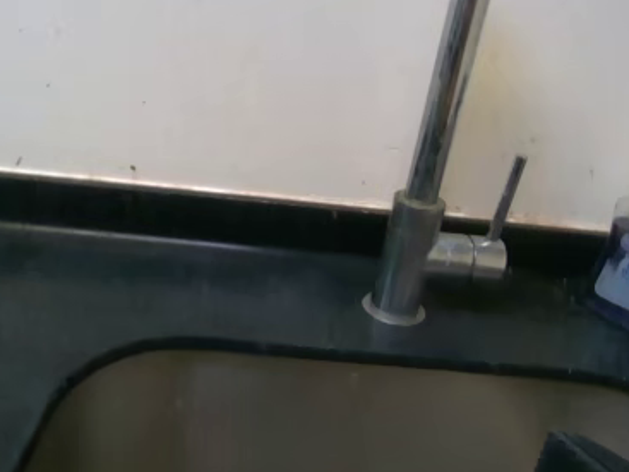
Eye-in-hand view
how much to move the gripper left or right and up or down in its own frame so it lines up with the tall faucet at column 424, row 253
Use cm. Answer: 11.0 centimeters right / 11.8 centimeters down
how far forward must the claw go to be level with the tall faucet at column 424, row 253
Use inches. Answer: 11.1 inches
